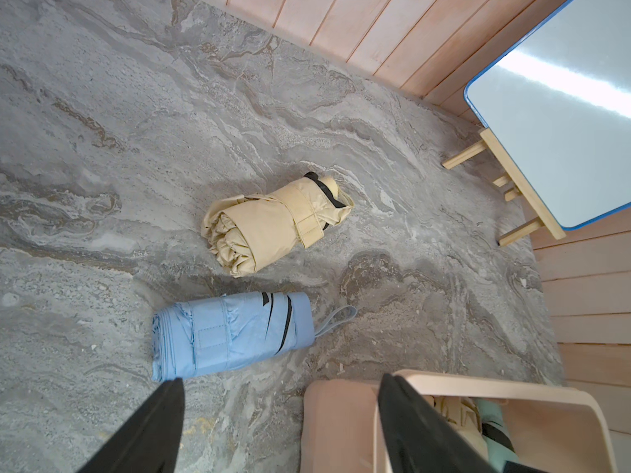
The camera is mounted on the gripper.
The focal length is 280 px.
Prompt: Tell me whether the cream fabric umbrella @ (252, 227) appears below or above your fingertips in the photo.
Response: The cream fabric umbrella @ (252, 227) appears above the fingertips in the photo.

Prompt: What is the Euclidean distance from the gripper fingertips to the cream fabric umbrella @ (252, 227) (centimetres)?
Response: Estimated at 17 cm.

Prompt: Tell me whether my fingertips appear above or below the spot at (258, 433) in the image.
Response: In the image, the fingertips are above the spot at (258, 433).

